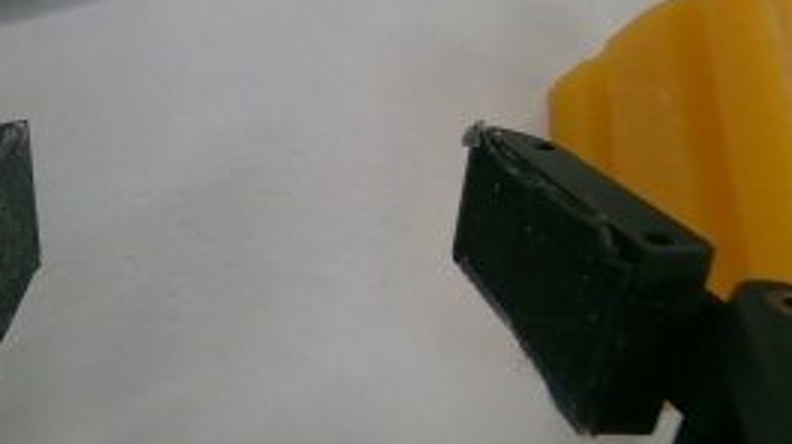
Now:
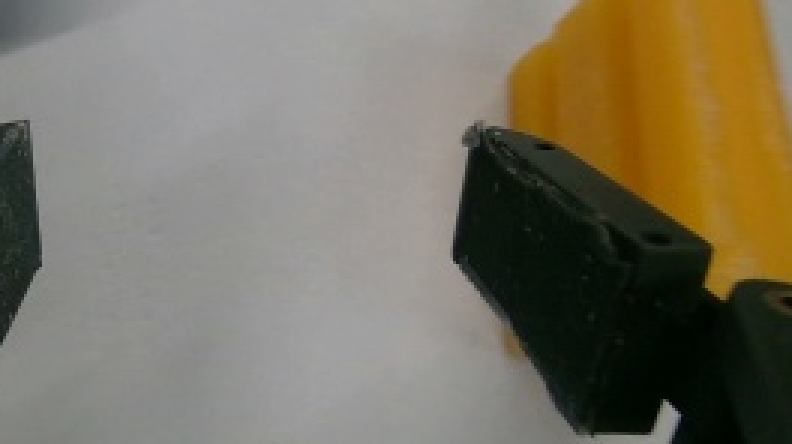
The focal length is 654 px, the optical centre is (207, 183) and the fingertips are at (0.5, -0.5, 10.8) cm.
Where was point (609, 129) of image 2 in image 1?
[682, 145]
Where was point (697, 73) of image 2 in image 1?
out of view
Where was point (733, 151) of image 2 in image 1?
out of view
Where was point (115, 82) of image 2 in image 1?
[140, 62]
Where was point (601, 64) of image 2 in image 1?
[669, 79]
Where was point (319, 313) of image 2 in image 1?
[349, 319]
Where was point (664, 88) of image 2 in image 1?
[754, 103]
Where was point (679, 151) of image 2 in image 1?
[778, 168]
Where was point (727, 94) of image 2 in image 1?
out of view
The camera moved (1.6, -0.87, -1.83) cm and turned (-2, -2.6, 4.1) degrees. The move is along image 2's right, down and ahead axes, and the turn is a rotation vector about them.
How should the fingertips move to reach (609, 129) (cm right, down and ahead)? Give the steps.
Same point in image 1: (682, 145)
Lens distortion: small
Corrected for the turn = (682, 145) rotated by (2, 2.6, -4.1) degrees = (726, 84)
Parallax in x = 726 − 609 = 117 px
Pixels from centre = 726 − 207 = 519 px
Depth = (focal length × move right − pixels from centre × move ahead) ÷ parallax = (654 × 1.6 − 519 × (-1.83)) ÷ 117 = (1046.4 − (-949.77)) ÷ 117 = 1996.17 ÷ 117 = 17.1 cm
Right of the camera = (x − centre x) × depth ÷ focal length = (609 − 207) × 17.1 ÷ 654 = 10.5 cm
Down from the camera = (y − centre y) × depth ÷ focal length = (129 − 183) × 17.1 ÷ 654 = -1.4 cm
Offset = (right, down, depth) − fingertips = (10.5, -1.4, 17.1) − (0.5, -0.5, 10.8) = (10.0, -0.9, 6.3) cm
Would the fingertips close on that exact spot? no
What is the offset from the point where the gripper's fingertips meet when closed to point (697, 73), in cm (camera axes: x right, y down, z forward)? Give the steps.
Same point in image 1: out of view, so can't triangulate
Depth by eye ≈ 14.9 cm
Right of the camera = (x − centre x) × depth ÷ focal length = (697 − 207) × 14.9 ÷ 654 = 11.2 cm
Down from the camera = (y − centre y) × depth ÷ focal length = (73 − 183) × 14.9 ÷ 654 = -2.5 cm
Offset = (right, down, depth) − fingertips = (11.2, -2.5, 14.9) − (0.5, -0.5, 10.8) = (10.7, -2.0, 4.1) cm
Would the fingertips close on that exact spot? no
